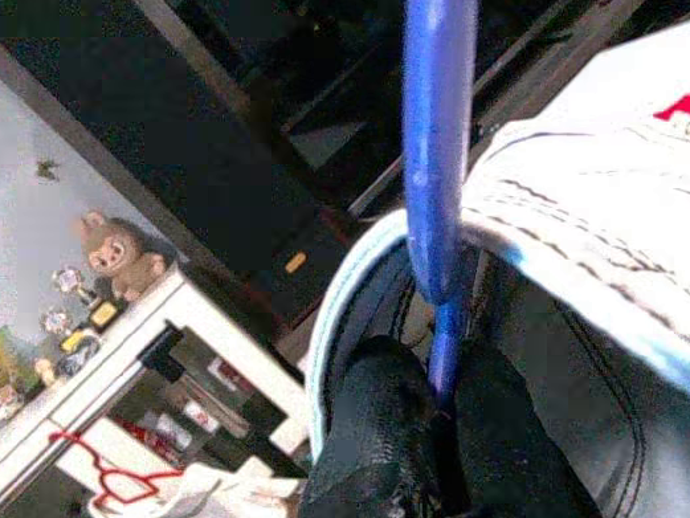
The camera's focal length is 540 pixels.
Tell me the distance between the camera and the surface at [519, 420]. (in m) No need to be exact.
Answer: 0.07 m.
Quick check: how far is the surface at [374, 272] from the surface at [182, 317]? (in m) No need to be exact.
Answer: 0.97 m.
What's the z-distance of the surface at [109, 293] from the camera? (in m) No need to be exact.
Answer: 1.09 m.
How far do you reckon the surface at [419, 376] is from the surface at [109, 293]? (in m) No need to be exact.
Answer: 1.13 m.
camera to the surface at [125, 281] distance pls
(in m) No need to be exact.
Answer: 1.08 m.
